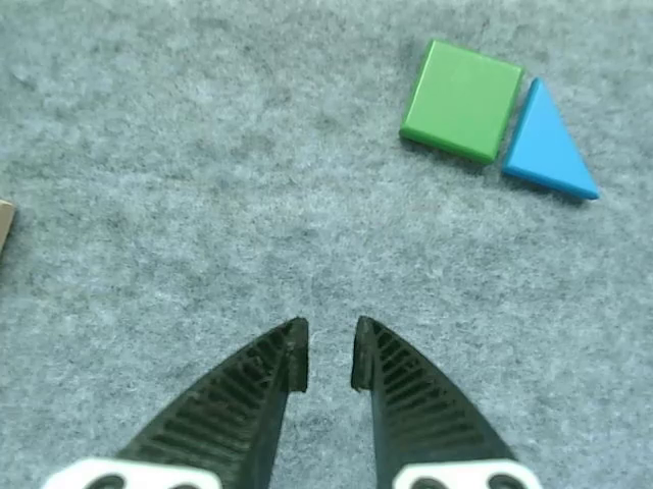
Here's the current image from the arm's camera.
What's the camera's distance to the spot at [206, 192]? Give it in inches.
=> 6.8 inches.
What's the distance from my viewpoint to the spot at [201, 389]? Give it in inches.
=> 3.8 inches.
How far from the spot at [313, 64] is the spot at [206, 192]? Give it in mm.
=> 63 millimeters.
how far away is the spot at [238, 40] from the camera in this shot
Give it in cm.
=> 17.6 centimeters.
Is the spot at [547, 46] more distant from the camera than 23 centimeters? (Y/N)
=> N.
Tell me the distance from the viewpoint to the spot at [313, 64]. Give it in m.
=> 0.175 meters.
